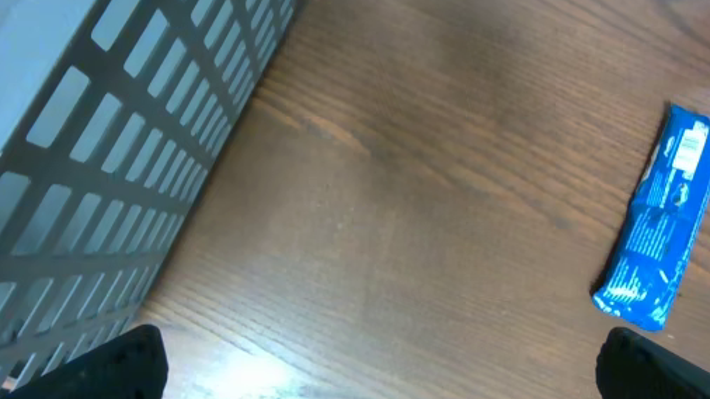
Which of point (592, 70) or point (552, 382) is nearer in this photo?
point (552, 382)

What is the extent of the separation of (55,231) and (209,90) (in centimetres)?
11.4

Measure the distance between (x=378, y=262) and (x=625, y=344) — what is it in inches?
11.42

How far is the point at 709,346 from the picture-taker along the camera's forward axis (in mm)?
369

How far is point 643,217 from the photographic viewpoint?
1.194 feet

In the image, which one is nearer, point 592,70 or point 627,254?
point 627,254

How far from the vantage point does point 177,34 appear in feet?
0.62

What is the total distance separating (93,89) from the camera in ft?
0.50

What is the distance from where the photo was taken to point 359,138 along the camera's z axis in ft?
1.27

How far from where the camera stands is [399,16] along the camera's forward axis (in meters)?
0.40

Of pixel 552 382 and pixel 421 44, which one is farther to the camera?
pixel 421 44

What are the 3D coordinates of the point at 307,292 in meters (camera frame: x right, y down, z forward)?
(-0.037, 0.074, 0.367)

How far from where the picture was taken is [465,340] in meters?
0.36

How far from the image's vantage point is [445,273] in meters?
0.37

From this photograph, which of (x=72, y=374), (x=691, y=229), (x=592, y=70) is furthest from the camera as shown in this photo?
(x=592, y=70)

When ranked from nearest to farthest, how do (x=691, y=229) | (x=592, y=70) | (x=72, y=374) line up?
(x=72, y=374) < (x=691, y=229) < (x=592, y=70)

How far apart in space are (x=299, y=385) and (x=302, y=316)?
52 mm

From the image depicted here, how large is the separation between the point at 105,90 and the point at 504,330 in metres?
0.33

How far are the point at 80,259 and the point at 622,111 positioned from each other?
1.389 feet

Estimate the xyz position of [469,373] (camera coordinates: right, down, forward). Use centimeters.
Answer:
(9.2, 13.9, 36.2)

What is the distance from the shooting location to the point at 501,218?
380 millimetres

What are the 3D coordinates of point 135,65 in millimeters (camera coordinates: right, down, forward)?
(-81, -49, 170)

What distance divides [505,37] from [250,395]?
0.37 meters
